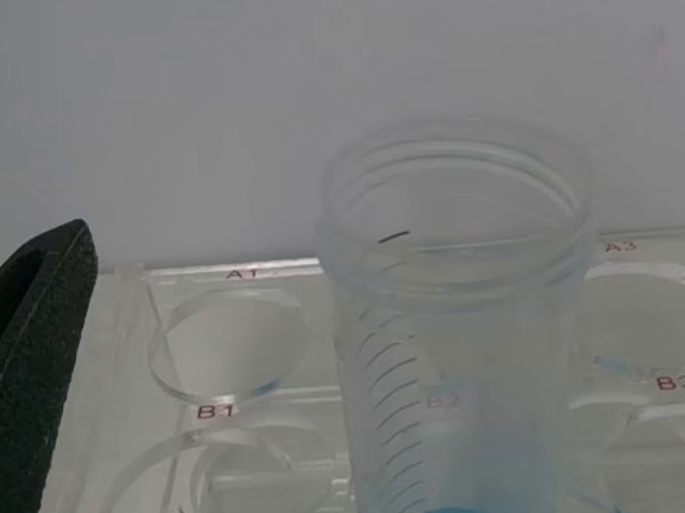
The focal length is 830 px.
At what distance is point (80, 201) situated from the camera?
0.293 m

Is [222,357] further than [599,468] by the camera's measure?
Yes

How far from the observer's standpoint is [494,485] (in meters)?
0.153

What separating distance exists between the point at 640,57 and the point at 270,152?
12.1 centimetres

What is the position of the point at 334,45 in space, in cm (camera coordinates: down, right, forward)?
(-6.4, -0.2, 25.5)

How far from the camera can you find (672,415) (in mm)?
224

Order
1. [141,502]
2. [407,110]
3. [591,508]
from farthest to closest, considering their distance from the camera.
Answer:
[407,110] > [141,502] > [591,508]

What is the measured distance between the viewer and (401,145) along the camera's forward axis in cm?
27.5

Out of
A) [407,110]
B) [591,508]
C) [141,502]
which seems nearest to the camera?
[591,508]

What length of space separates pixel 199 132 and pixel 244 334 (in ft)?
0.224

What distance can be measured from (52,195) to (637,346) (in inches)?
7.89

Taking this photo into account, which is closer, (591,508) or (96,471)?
(591,508)

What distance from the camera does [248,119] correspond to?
0.271 meters

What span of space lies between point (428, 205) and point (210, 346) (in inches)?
3.44

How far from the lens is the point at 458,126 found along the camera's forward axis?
0.888 ft

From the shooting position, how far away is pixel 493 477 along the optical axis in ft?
0.502

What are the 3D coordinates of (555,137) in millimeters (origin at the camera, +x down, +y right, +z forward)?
(-39, 70, 272)

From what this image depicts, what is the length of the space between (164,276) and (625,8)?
181 mm

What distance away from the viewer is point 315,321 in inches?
10.83

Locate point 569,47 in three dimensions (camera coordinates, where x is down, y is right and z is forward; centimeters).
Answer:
(-6.4, 6.9, 25.3)

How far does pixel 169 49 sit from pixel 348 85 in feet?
0.185

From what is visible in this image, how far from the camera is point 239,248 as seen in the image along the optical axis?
0.299m
